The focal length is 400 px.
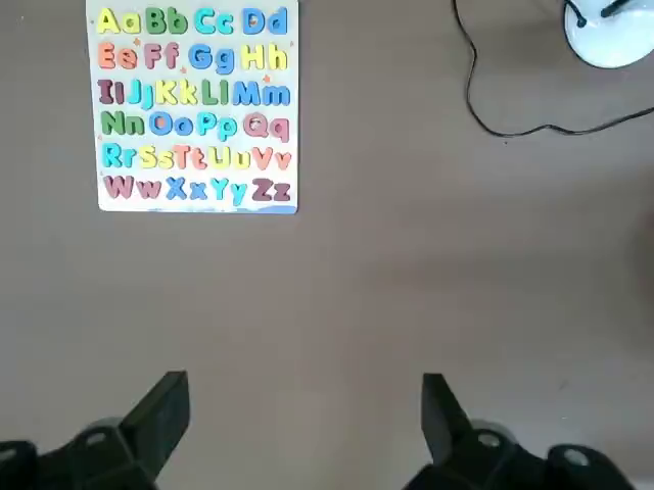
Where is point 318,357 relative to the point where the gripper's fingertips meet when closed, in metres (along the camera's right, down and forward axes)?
(-0.008, 0.120, 0.476)

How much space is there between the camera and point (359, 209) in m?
0.593

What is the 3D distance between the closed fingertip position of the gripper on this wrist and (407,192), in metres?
0.470

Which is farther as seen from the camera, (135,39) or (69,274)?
(69,274)

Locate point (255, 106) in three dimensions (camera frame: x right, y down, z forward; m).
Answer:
(-0.104, -0.207, 0.568)

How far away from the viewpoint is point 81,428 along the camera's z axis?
662 mm

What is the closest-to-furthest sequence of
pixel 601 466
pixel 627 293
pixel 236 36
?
pixel 601 466, pixel 236 36, pixel 627 293

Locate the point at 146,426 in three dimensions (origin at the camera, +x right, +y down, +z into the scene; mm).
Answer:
(-50, 49, 109)

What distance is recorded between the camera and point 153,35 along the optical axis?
55.6cm

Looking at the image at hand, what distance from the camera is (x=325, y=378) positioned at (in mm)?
638

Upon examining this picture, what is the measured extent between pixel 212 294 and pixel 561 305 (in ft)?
1.784

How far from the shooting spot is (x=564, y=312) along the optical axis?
0.613m

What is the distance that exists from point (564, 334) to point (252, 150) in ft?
1.828

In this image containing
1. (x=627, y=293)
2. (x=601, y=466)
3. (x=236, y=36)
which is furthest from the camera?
(x=627, y=293)

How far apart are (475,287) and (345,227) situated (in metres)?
0.221

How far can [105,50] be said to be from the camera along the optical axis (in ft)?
1.841

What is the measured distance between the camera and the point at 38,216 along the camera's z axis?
60.4 centimetres

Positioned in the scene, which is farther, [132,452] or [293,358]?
[293,358]

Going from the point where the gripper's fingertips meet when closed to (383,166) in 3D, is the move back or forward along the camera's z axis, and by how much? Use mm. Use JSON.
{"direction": "forward", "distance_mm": 427}

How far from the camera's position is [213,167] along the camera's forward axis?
583 mm

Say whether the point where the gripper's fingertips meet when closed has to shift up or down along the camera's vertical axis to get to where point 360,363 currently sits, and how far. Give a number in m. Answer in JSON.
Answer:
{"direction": "down", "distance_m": 0.130}

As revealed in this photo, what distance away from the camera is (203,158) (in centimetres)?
58.1

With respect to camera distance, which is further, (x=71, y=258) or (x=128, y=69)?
(x=71, y=258)

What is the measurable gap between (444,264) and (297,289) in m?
0.227

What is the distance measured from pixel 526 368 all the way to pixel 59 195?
775 mm

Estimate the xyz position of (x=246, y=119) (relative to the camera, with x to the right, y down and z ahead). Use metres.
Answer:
(-0.118, -0.189, 0.571)

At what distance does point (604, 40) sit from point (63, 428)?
40.26 inches
